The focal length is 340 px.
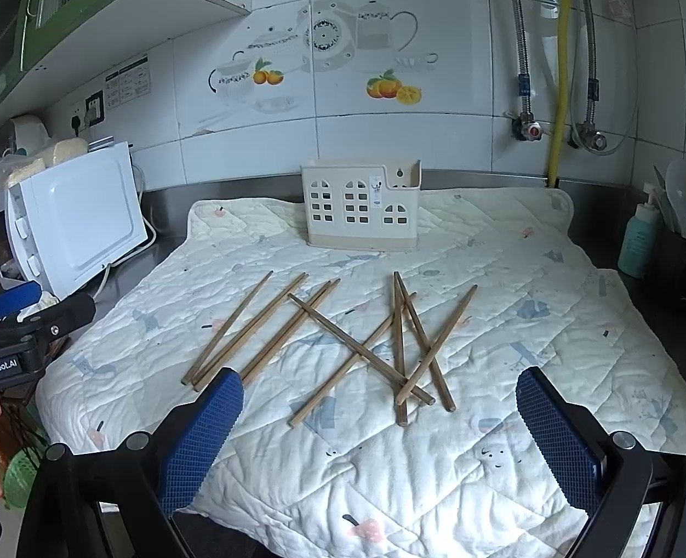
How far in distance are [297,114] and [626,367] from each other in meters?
0.657

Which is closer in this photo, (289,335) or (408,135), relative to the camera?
(289,335)

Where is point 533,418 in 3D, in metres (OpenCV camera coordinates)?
(0.059, 0.045, 0.087)

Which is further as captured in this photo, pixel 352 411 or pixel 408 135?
pixel 408 135

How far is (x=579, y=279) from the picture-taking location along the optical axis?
15.80 inches

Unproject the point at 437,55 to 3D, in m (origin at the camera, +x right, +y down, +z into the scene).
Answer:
(0.158, -0.398, 0.487)

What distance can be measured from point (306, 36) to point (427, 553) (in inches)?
29.09

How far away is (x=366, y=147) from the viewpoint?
0.598 meters

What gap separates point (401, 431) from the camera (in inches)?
9.61

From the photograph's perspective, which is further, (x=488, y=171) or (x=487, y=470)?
(x=488, y=171)

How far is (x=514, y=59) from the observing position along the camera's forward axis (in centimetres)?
45.4

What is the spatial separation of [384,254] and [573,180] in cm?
39.8

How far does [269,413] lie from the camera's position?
273mm

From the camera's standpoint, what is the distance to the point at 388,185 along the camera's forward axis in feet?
1.634

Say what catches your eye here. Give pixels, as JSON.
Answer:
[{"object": "dark utensil pot", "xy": [679, 253]}]

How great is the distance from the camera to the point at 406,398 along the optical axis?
27.3cm

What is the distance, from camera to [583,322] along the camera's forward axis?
0.322 m

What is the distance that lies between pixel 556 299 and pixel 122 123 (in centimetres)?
98.9
